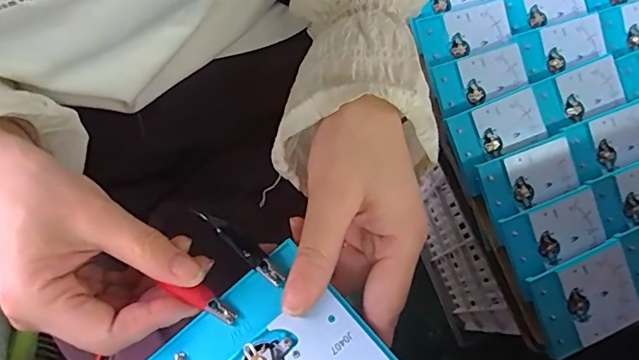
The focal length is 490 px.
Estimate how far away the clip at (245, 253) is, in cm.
25.6
